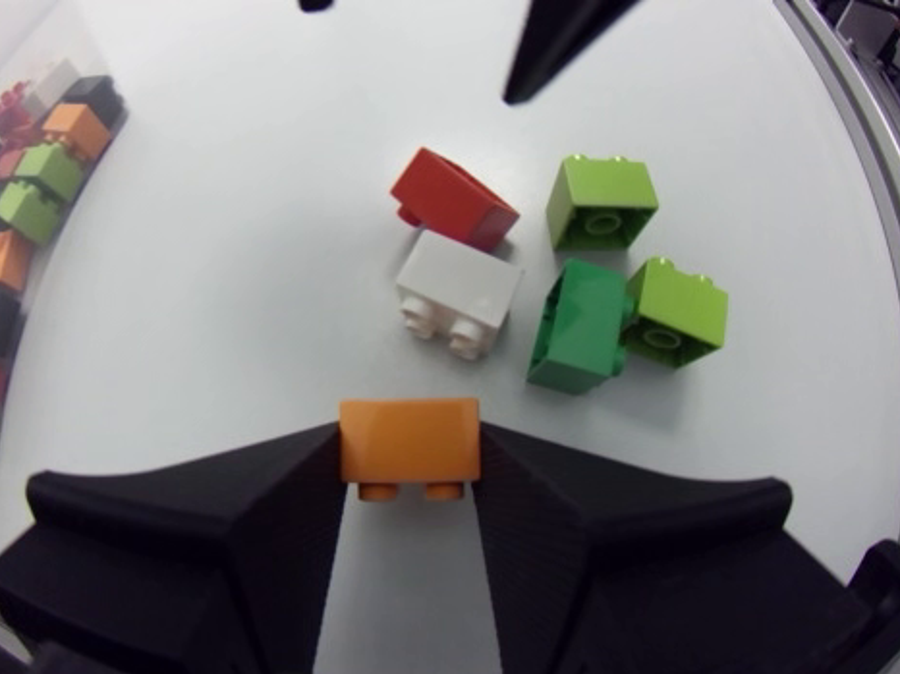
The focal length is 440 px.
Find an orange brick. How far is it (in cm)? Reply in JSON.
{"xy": [410, 429], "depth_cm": 9.4}
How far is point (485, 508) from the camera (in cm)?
8.7
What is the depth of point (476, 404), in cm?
9.5
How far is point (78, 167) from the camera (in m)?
0.18
